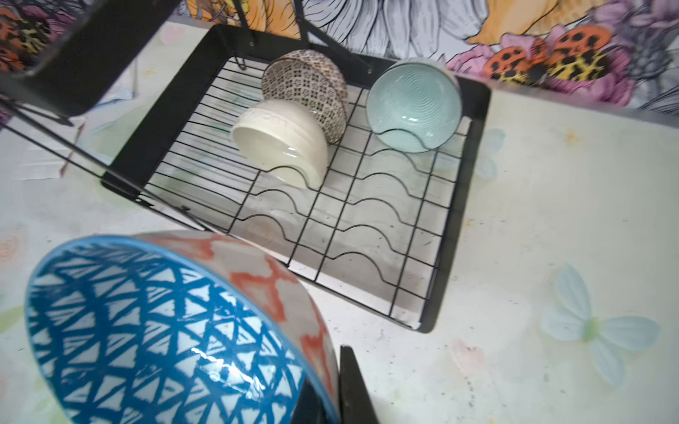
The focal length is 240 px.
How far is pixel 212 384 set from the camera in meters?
0.12

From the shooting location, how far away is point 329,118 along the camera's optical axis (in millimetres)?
276

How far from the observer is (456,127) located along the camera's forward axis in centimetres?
28.5

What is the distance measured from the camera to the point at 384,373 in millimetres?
262

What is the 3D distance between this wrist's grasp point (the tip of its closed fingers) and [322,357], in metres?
0.03

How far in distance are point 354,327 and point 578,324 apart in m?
0.25

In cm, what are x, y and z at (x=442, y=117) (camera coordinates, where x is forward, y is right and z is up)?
(28.9, 13.4, 12.2)

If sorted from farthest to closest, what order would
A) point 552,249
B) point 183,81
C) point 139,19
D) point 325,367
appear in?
point 183,81 → point 552,249 → point 139,19 → point 325,367

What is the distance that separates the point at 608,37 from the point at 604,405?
1.334ft

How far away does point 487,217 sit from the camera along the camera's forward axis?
306 millimetres

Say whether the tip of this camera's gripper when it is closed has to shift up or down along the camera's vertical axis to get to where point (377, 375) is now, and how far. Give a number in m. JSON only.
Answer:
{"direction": "down", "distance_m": 0.105}

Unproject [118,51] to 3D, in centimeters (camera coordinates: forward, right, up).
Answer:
(9.5, -8.6, 6.5)

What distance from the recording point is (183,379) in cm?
11.8

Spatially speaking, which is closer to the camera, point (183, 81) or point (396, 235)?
point (396, 235)

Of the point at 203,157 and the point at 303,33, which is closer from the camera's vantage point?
the point at 303,33

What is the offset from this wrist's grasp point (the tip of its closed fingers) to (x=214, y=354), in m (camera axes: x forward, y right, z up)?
(0.029, -0.060, -0.012)

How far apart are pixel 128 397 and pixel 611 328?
42.4 centimetres

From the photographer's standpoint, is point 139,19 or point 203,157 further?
point 203,157

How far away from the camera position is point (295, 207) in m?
0.33

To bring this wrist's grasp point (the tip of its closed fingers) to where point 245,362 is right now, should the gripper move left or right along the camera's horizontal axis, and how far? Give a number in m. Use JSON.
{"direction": "left", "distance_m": 0.044}

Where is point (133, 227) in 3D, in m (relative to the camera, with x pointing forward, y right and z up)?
(0.342, -0.288, -0.003)

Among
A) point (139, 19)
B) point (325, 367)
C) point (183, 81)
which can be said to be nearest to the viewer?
point (325, 367)

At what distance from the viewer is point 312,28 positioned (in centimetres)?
30.3

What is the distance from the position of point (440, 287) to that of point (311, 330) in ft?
0.63

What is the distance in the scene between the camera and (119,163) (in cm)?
29.9

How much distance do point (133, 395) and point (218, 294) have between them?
0.170 ft

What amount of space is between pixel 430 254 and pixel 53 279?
30.5 cm
